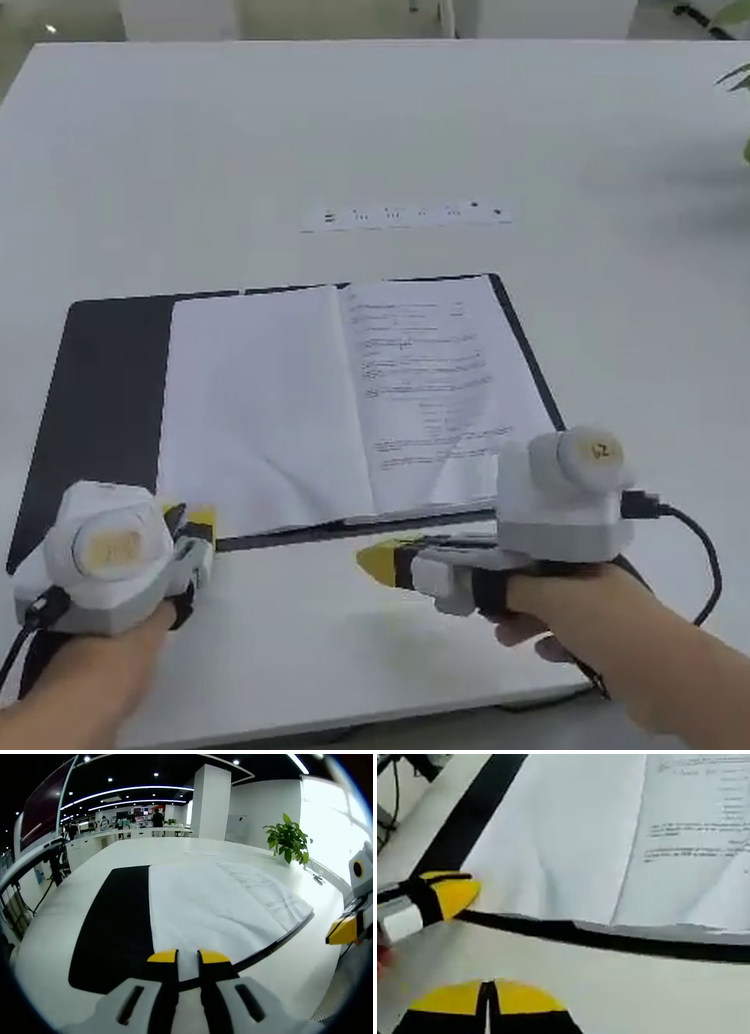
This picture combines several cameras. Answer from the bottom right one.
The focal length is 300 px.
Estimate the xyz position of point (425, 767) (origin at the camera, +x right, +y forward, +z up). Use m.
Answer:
(-0.318, 0.617, 0.299)

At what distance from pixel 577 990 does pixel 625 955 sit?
34mm

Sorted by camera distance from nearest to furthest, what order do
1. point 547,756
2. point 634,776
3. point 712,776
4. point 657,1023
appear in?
1. point 657,1023
2. point 712,776
3. point 634,776
4. point 547,756

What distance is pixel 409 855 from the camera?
1.326 ft

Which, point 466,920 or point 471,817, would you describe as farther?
point 471,817

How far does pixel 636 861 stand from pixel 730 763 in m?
0.107

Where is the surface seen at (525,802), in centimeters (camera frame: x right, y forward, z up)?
(-3.9, 31.1, 9.7)

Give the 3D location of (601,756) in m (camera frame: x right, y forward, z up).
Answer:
(0.044, 0.280, 0.133)

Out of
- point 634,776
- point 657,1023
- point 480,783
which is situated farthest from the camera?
point 480,783

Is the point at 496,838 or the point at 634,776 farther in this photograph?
the point at 496,838

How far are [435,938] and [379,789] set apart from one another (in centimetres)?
190.0

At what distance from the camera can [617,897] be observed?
183 millimetres

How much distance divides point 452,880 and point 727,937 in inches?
8.18

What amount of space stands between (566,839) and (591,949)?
0.310ft

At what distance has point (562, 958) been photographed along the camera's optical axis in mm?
191

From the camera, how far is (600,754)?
0.926ft

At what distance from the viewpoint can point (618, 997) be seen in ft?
0.523

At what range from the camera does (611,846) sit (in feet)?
0.682

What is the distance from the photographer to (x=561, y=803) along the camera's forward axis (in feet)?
0.890

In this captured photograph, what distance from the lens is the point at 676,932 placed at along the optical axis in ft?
0.509

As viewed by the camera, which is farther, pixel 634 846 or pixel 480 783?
pixel 480 783

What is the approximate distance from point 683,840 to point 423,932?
0.244 m

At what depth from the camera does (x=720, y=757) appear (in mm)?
193
